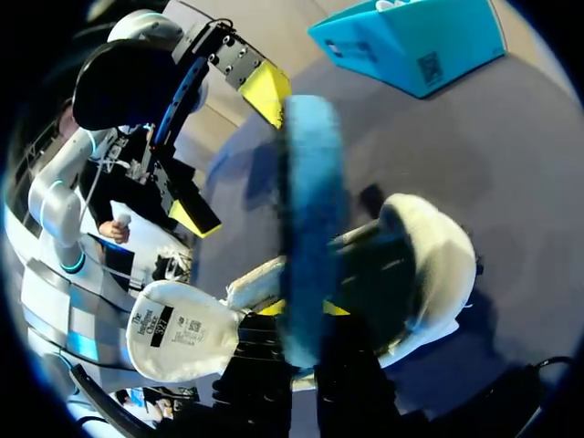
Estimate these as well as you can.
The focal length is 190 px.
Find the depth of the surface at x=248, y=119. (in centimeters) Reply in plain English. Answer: The depth of the surface at x=248, y=119 is 68.2 cm.
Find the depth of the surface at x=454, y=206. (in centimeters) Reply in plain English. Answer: The depth of the surface at x=454, y=206 is 13.5 cm.
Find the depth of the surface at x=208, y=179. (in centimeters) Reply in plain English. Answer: The depth of the surface at x=208, y=179 is 68.3 cm.
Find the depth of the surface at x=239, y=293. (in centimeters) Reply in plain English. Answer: The depth of the surface at x=239, y=293 is 10.4 cm.
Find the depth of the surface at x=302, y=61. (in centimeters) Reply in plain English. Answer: The depth of the surface at x=302, y=61 is 107.8 cm.
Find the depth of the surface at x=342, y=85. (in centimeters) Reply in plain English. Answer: The depth of the surface at x=342, y=85 is 33.2 cm.
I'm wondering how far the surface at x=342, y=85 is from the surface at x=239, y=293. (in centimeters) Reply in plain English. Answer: Going straight from the surface at x=239, y=293 to the surface at x=342, y=85 covers 42.9 cm.
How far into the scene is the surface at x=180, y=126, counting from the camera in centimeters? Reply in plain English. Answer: From the look of it, the surface at x=180, y=126 is 12.1 cm from the camera.
